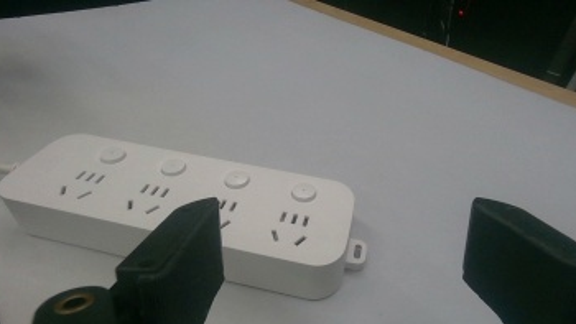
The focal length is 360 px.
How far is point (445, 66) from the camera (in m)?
0.463
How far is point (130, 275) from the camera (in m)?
0.064
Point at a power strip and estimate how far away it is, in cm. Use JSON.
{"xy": [89, 194], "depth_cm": 20.3}
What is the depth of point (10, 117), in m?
0.310
